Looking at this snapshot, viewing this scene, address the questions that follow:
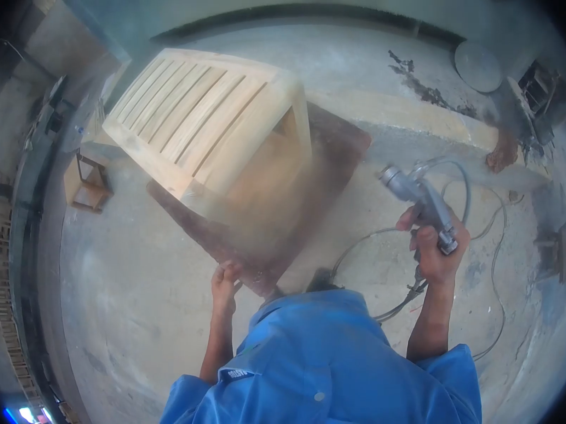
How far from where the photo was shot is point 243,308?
138.6cm

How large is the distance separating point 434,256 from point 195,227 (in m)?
0.786

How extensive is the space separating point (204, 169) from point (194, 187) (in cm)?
3.3

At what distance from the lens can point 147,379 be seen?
1.312 meters

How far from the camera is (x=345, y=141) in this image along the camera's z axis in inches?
30.90

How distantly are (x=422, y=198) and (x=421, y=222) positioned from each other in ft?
0.113

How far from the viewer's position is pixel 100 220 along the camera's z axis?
1.751 metres

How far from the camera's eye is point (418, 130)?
951mm

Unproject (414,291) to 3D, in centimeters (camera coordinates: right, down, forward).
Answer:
(28.9, 17.3, 39.1)

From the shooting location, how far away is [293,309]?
1.387 ft

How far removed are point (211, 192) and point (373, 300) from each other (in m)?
1.279

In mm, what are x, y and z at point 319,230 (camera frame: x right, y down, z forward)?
(234, 120, 1377)

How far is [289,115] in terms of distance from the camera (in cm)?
42.9

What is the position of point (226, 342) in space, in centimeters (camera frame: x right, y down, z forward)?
(-12.4, 28.9, 40.7)

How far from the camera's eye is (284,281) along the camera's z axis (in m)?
1.295

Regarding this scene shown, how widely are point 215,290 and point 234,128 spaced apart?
1.148ft

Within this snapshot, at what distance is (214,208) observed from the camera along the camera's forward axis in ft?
1.091
